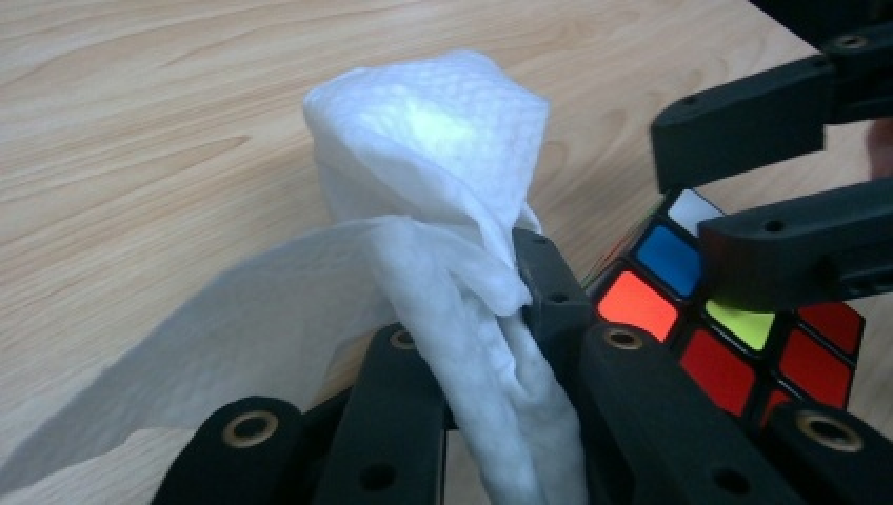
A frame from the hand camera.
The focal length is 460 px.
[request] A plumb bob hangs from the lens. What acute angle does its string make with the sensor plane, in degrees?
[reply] 55
